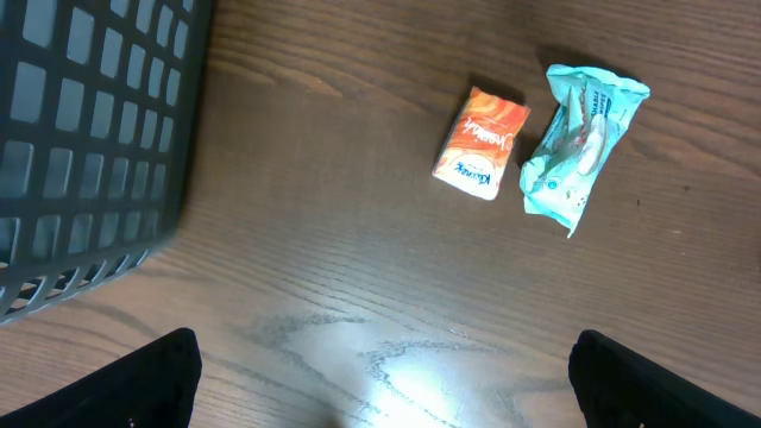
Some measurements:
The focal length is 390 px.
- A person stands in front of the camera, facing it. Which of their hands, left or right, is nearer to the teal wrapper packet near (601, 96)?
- left
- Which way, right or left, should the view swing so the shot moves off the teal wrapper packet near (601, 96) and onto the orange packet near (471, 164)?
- left
